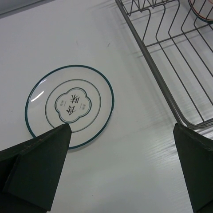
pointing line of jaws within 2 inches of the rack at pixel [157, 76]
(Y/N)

N.

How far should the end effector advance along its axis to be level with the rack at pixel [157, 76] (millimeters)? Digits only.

191

